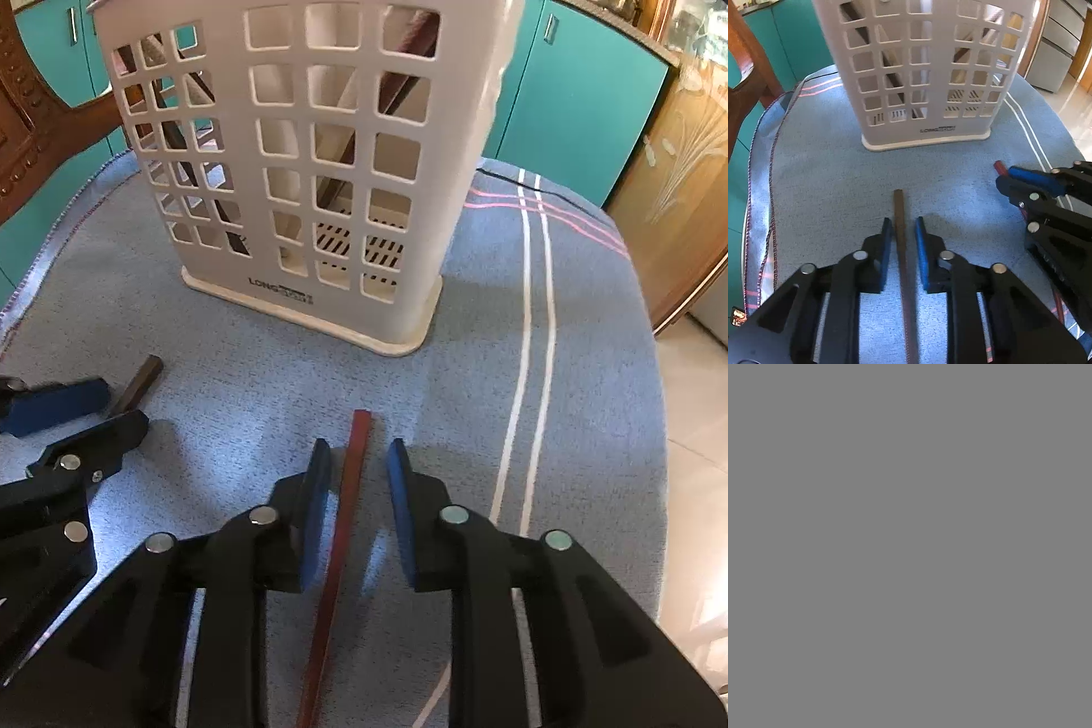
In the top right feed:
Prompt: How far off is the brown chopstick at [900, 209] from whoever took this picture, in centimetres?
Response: Roughly 12.2 centimetres

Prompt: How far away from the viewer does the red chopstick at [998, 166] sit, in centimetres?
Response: Roughly 13.5 centimetres

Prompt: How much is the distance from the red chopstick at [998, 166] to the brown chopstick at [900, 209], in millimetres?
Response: Roughly 91 millimetres

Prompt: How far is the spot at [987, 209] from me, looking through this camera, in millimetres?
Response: Roughly 122 millimetres

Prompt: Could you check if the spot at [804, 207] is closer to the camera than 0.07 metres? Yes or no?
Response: No

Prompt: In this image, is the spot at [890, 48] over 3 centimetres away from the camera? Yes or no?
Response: Yes

